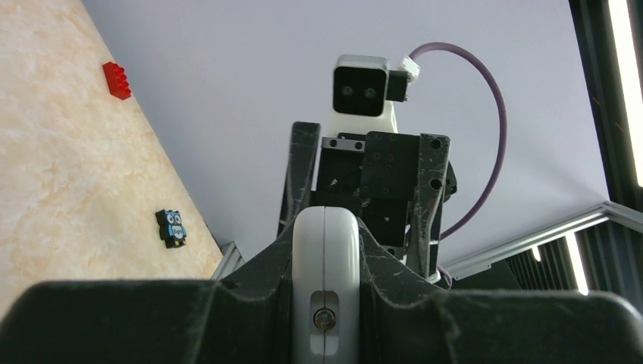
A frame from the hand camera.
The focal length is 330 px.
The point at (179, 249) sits 62 cm from the camera.
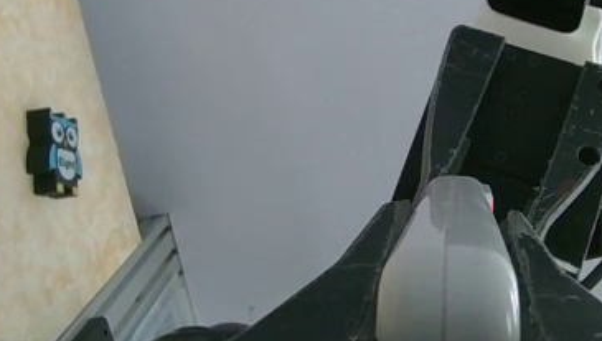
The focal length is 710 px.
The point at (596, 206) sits 25 cm from the camera.
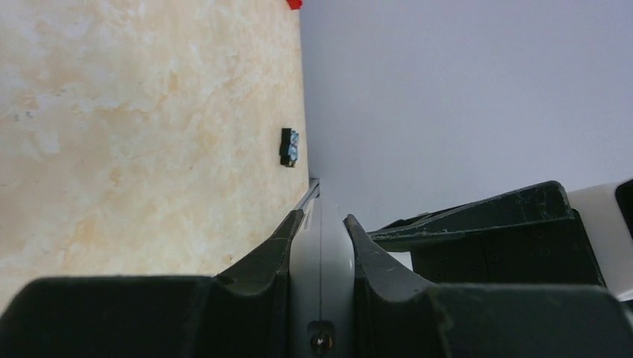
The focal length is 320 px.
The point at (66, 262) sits 22 cm from the camera.
